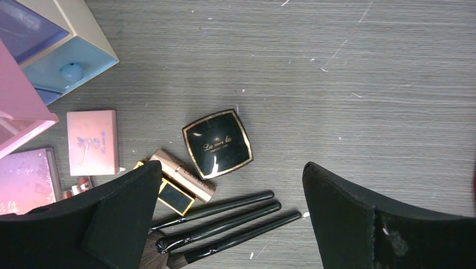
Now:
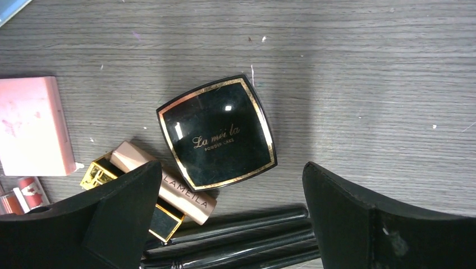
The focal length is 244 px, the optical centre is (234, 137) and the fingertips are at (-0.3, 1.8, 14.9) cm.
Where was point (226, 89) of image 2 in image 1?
[223, 116]
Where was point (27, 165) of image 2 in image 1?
[89, 168]
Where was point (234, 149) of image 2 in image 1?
[228, 151]
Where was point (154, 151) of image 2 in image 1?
[174, 156]
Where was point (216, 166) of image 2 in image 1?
[217, 162]
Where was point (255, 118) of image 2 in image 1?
[239, 132]
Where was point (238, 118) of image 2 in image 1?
[230, 132]
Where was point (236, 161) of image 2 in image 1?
[229, 158]
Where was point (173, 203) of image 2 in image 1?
[188, 188]
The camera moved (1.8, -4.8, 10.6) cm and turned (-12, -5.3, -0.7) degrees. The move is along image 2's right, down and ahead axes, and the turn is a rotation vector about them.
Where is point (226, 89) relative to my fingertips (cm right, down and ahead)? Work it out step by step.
In image 1: (223, 116)
Lens distortion: small
Corrected for the turn = (223, 116) rotated by (12, 5.3, 0.7) degrees = (246, 63)
Parallax in y = 63 - 89 = -26 px
Pixels from centre = 63 - 137 = -74 px
Depth = (focal length * move down - pixels from centre * move ahead) / parallax = (244 * (-4.8) - (-74) * 10.6) / (-26) = (-1171.2 - (-784.4)) / (-26) = -386.8 / (-26) = 14.9 cm
Right of the camera = (x - centre x) * depth / focal length = (226 - 234) * 14.9 / 244 = -0.5 cm
Down from the camera = (y - centre y) * depth / focal length = (89 - 137) * 14.9 / 244 = -2.9 cm
Offset = (right, down, depth) - fingertips = (-0.5, -2.9, 14.9) - (-0.3, 1.8, 14.9) = (-0.2, -4.7, 0.0) cm
Between the fingers? no
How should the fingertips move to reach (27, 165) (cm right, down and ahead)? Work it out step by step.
In image 1: (89, 168)
Lens distortion: small
Corrected for the turn = (89, 168) rotated by (12, 5.3, 0.7) degrees = (118, 115)
Parallax in x = 118 - 27 = 91 px
Pixels from centre = 118 - 234 = -116 px
Depth = (focal length * move right - pixels from centre * move ahead) / parallax = (244 * 1.8 - (-116) * 10.6) / 91 = (439.2 - (-1229.6)) / 91 = 1668.8 / 91 = 18.3 cm
Right of the camera ≈ -15.8 cm
Down from the camera ≈ 2.2 cm
Offset = (right, down, depth) - fingertips = (-15.8, 2.2, 18.3) - (-0.3, 1.8, 14.9) = (-15.5, 0.4, 3.4) cm
Between the fingers? no
